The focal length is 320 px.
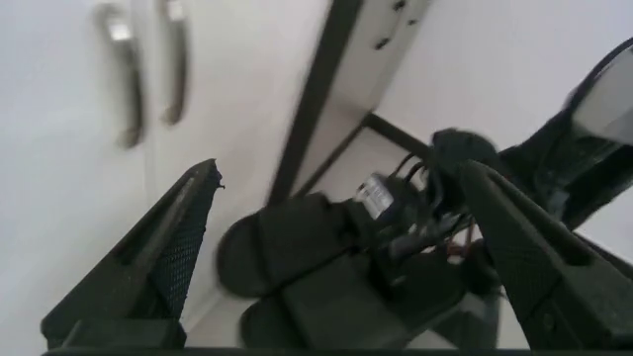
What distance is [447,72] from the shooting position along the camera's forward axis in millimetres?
997

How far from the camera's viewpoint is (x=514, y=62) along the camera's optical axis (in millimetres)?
893

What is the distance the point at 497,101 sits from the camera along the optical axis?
97.1cm

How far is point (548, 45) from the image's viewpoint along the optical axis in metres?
0.84

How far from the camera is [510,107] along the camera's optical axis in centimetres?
96.2

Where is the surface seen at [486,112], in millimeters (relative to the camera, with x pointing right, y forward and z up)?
(542, 1002, 217)

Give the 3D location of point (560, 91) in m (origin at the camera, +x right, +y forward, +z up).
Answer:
(0.684, 0.876, 0.248)

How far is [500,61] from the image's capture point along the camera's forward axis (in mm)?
908

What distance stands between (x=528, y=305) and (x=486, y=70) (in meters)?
1.03

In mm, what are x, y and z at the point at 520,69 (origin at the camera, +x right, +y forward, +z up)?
(585, 895, 315)

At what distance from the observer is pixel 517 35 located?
854mm

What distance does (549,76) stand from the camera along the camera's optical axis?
2.860ft

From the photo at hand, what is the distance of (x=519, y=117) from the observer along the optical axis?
96.3 cm

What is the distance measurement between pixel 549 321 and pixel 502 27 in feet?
3.33
